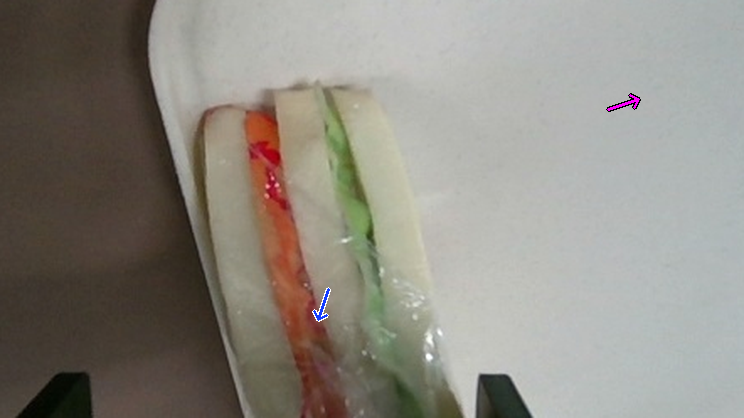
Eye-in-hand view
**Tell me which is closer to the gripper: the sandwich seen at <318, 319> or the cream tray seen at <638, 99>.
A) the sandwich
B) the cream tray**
A) the sandwich

